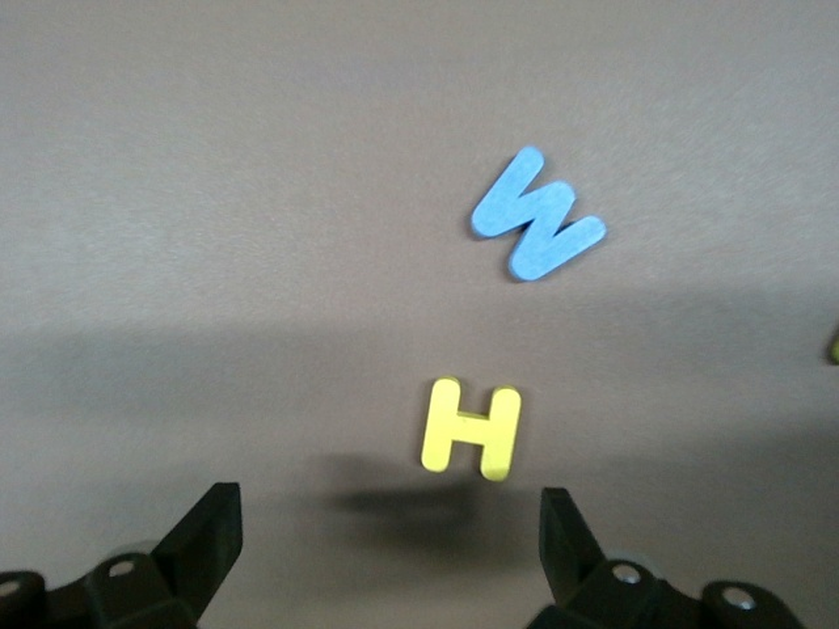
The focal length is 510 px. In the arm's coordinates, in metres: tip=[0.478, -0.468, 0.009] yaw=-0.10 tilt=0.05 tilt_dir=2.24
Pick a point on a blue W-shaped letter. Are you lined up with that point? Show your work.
Blue W-shaped letter: at (536, 215)
Spot straight below the gripper: (396, 493)
Error right in the image ≈ 0.048 m
Error up in the image ≈ 0.095 m
Image right, in the arm's axes = (cos(yaw), sin(yaw)) = (cos(-0.10), sin(-0.10)) = (0.995, -0.100)
Image up, in the arm's axes = (-sin(yaw), cos(yaw)) = (0.100, 0.995)
Move = error right × image right + error up × image up = 0.048 × (0.995, -0.100) + 0.095 × (0.100, 0.995) = (0.057, 0.090) m
New position = tip + move = (0.478, -0.468) + (0.057, 0.090) = (0.535, -0.378) m
Length of the move = √(0.057² + 0.090²) = 0.107 m
Lined up (within 0.02 m)? 0.107 ≥ 0.02, so no
